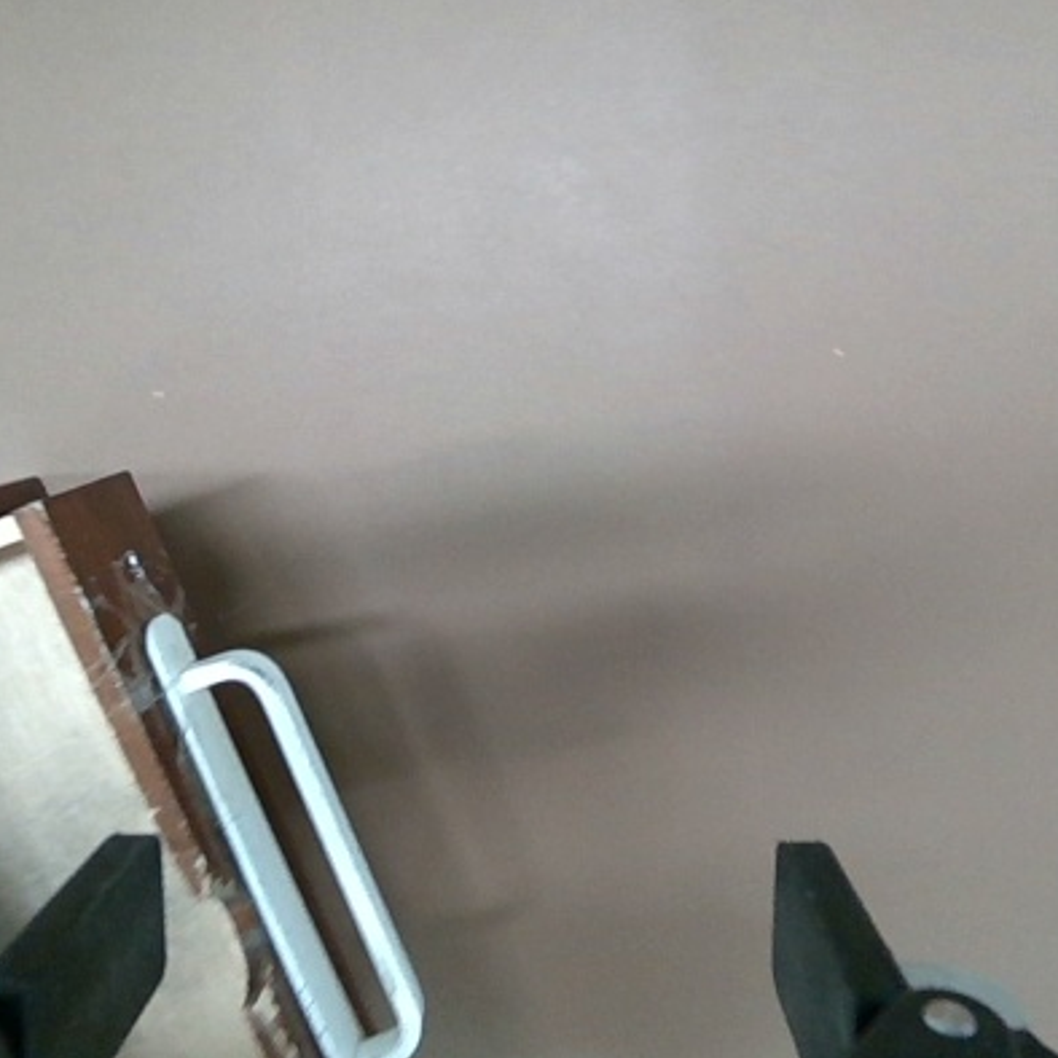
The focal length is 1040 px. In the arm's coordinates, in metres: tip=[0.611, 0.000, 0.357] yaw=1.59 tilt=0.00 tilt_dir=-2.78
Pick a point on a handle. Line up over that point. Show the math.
Handle: at (245, 833)
Going straight down, the gripper lands at: (508, 457)
Gap right in the image ≈ -0.094 m
Gap up in the image ≈ -0.112 m
Image right, in the arm's axes = (cos(yaw), sin(yaw)) = (cos(1.59), sin(1.59)) = (-0.019, 1.000)
Image up, in the arm's axes = (-sin(yaw), cos(yaw)) = (-1.000, -0.019)
Move = gap right × image right + gap up × image up = -0.094 × (-0.019, 1.000) + (-0.112) × (-1.000, -0.019) = (0.114, -0.092) m
Goal = tip + move = (0.611, 0.000) + (0.114, -0.092) = (0.725, -0.092) m
Distance to move = √(0.114² + (-0.092)²) = 0.146 m
Lined up to begin with (within 0.02 m)? 0.146 ≥ 0.02, so no
